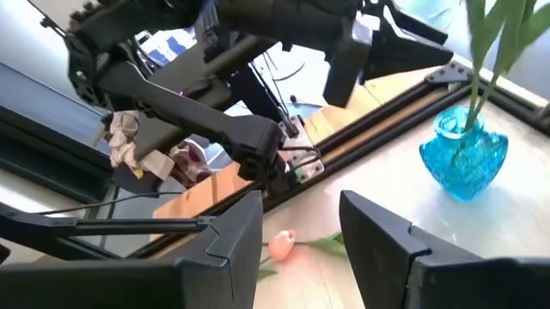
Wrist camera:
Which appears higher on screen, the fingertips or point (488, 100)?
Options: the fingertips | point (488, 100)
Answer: point (488, 100)
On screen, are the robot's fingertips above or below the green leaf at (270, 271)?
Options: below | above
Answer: above
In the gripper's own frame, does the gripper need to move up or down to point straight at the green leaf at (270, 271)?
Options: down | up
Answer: down
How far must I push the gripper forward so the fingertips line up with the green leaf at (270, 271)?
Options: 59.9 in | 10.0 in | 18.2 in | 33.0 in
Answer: 10.0 in
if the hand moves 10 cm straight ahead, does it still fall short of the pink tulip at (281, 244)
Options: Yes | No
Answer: Yes
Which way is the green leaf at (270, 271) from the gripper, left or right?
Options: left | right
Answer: left
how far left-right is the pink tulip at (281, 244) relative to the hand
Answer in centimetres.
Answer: 1.0 cm left
